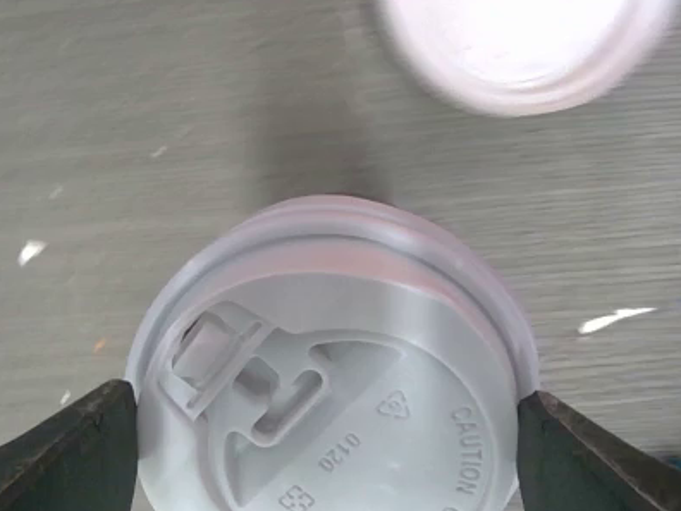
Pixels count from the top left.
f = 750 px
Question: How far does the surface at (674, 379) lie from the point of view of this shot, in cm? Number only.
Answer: 29.3

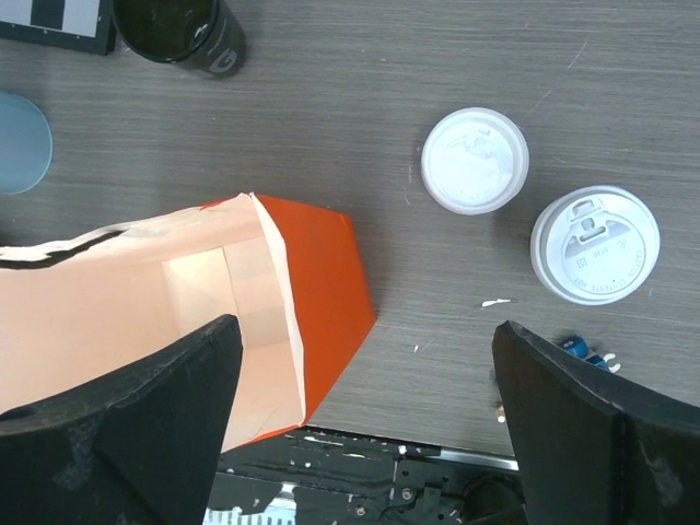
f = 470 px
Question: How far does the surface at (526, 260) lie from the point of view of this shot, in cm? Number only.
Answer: 44.6

